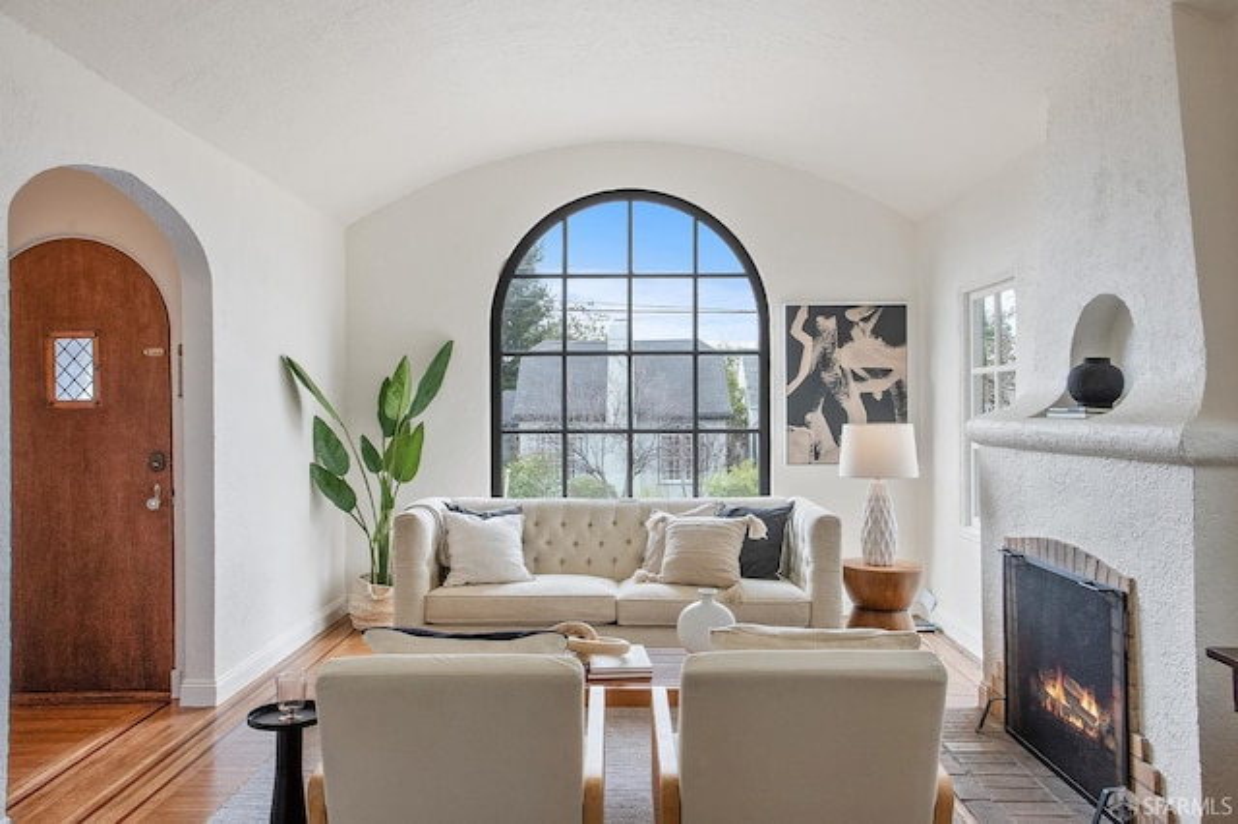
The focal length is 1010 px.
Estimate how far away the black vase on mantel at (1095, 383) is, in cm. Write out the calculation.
Opposite edges: (1066, 382), (1125, 382)
True span ≈ 19.9 cm
Span in pixels = 1125 - 1066 = 59 px
Depth = focal length · true span / span in pixels = 1010 · 19.9 / 59 = 340.7 cm
